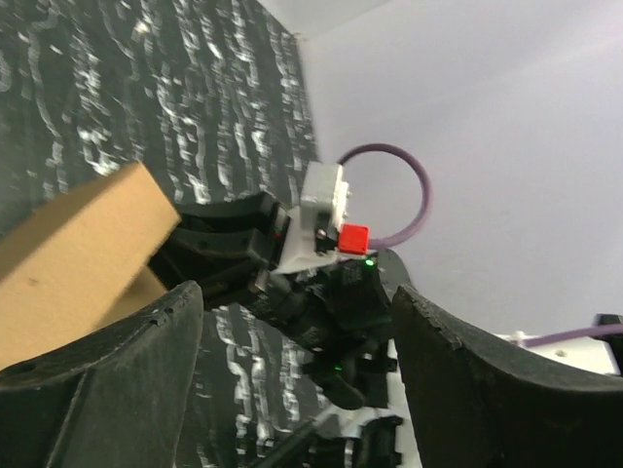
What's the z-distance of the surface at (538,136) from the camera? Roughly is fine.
around 73 centimeters
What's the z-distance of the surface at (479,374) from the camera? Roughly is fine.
around 8 centimeters
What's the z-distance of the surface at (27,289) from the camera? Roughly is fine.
around 20 centimeters
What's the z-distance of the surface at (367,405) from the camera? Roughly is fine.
around 39 centimeters
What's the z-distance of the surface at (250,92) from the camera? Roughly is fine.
around 64 centimeters
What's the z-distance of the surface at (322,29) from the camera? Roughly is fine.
around 91 centimeters
